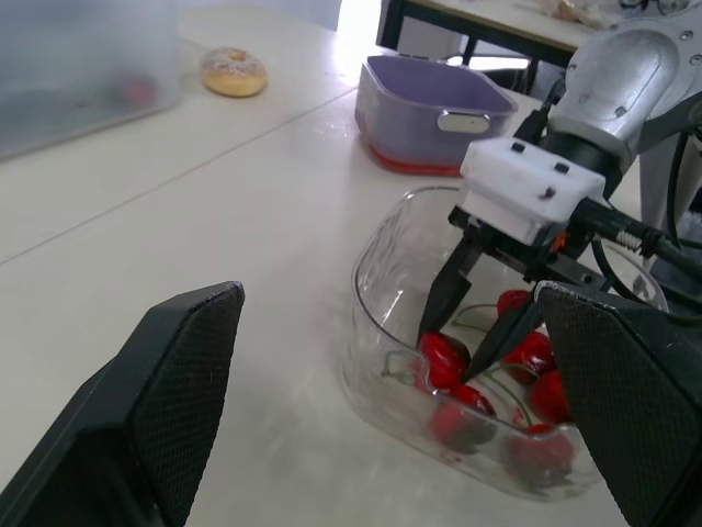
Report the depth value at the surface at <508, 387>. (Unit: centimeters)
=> Depth: 24.7 cm.
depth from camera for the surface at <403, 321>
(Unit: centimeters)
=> 27.5 cm from the camera.
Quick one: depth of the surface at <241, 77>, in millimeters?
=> 500 mm, roughly.
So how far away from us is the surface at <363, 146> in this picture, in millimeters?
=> Estimated at 468 mm.
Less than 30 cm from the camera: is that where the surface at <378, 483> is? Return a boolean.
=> true
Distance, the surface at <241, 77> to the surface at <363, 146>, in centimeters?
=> I'd say 17.1 cm.
